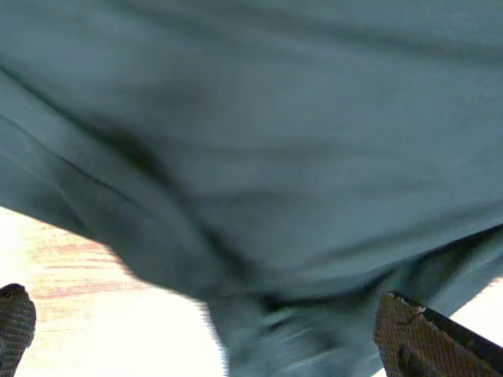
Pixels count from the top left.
**Question:** How far in the gripper's pointing direction does the garment at (284, 129) lie beyond the fingertips, in mm? Answer in JSON.
**Answer:** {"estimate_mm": 146}

**Question:** Do I correct left or right to get aligned with the garment at (284, 129)? Answer in JSON.
**Answer:** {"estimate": "right"}

